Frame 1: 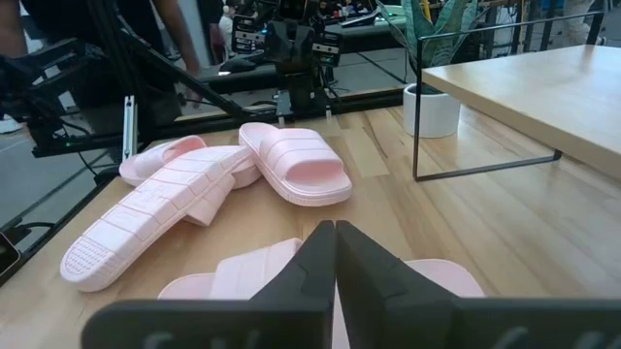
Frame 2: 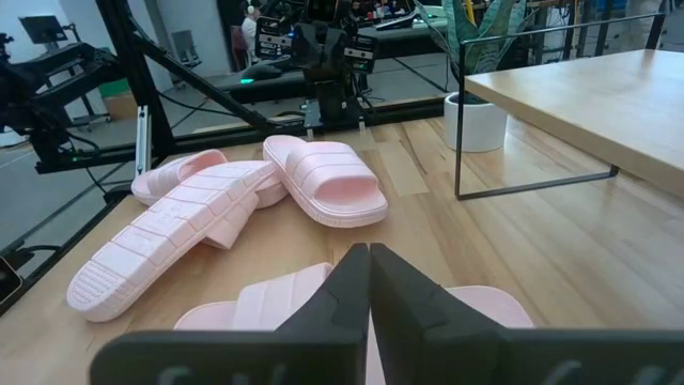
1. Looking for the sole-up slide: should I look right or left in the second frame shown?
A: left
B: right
A
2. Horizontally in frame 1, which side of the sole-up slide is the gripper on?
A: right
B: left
A
